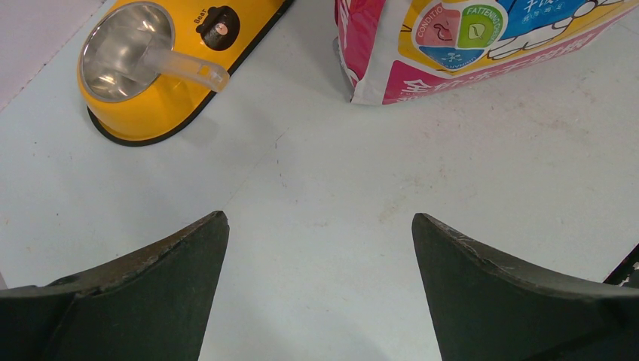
My fingers vs the translucent scoop seen at (x=132, y=48): how far apart, left to right? A rough figure will do. Answer in a sentence.
Answer: It's 249 millimeters left.
Is the pet food bag seen at (x=422, y=47) inside 100 millimeters of the manipulator's finger tips? Answer yes or no.
Answer: No
The distance from the gripper fingertips to the yellow double-bowl feeder seen at (x=165, y=48) is what? A rough figure will do. Tell me briefly.
Answer: Estimated at 318 millimeters.
